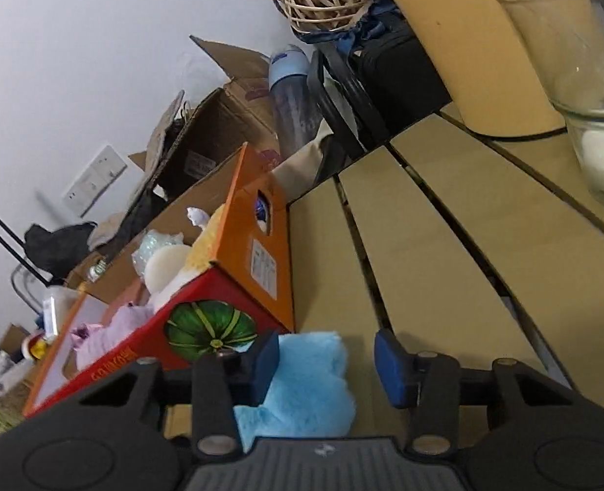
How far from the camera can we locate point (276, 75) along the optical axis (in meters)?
0.483

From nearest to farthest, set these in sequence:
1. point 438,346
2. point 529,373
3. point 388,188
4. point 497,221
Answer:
point 529,373, point 438,346, point 497,221, point 388,188

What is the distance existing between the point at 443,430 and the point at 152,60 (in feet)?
3.179

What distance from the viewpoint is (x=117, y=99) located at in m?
0.825

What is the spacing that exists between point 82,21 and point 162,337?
0.953 metres

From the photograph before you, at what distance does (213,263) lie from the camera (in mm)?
186

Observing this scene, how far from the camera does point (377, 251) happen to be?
22.6cm

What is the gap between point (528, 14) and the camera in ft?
0.317

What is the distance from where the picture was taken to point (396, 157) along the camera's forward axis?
0.311 metres

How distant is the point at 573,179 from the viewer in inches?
6.10

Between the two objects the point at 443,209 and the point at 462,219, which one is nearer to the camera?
the point at 462,219

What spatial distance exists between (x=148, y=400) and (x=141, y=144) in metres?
0.970

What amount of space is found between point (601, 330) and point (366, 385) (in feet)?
0.348

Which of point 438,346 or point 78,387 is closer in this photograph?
point 438,346

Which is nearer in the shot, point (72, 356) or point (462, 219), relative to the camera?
point (462, 219)

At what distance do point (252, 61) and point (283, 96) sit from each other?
21.3 cm

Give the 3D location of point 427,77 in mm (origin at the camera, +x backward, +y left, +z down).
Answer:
(-466, -178, -246)

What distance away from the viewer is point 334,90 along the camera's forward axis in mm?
348

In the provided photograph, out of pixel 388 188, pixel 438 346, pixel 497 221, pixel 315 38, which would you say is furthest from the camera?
pixel 315 38

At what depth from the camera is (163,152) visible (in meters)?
0.556

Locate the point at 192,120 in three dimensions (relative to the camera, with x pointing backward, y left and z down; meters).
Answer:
(-0.436, 0.143, -0.160)

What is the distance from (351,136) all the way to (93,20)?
846mm

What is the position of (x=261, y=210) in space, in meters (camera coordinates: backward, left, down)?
(-0.291, 0.033, -0.028)
